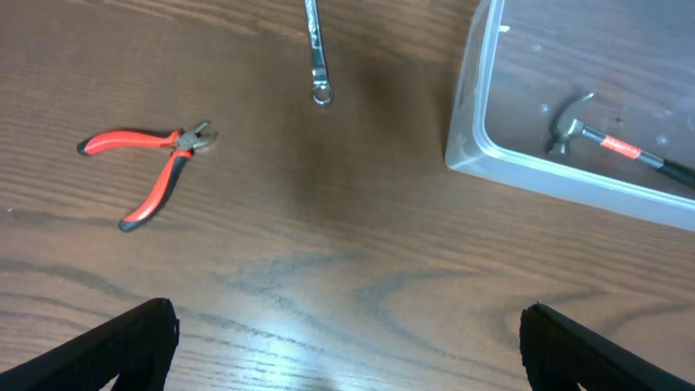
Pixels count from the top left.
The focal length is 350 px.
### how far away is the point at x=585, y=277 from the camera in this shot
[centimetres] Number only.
31.3

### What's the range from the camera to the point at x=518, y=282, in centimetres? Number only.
30.9

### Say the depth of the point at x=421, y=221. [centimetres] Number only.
31.0

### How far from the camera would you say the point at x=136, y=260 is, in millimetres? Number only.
289

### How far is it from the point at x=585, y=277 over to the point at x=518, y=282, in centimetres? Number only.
6.4

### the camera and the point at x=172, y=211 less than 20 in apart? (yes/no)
Yes.

